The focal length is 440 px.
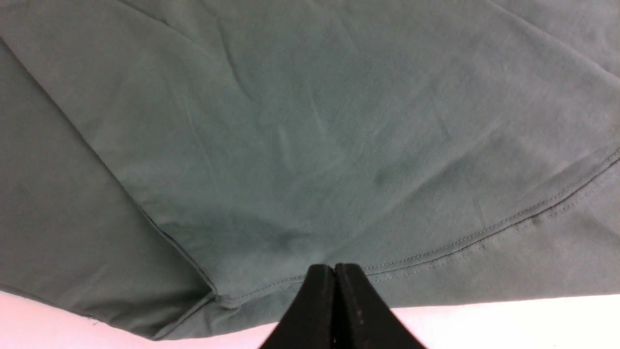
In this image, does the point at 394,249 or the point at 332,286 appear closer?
the point at 332,286

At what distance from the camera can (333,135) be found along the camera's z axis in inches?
9.07

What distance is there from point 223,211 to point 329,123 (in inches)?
2.84

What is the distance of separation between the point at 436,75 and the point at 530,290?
0.120m

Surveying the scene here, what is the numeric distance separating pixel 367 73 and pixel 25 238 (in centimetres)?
20.2

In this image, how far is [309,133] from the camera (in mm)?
231

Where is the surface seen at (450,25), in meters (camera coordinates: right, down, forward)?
(0.069, -0.082, 0.232)

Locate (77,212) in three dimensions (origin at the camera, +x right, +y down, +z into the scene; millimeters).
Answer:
(-129, 16, 236)

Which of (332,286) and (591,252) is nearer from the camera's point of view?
(332,286)

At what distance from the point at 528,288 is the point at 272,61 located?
177 mm

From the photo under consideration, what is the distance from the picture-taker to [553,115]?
0.228 metres

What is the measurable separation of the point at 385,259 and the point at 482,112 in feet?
0.300

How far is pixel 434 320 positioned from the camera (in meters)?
0.227

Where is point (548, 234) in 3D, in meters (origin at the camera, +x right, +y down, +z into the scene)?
(0.116, 0.026, 0.225)

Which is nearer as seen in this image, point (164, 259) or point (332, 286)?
point (332, 286)

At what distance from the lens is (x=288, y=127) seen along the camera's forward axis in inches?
9.12

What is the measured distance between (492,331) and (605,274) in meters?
0.064

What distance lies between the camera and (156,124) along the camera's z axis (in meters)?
0.235

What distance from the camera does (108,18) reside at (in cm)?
24.1

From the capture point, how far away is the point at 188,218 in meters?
0.231

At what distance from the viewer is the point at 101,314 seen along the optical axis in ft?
0.750
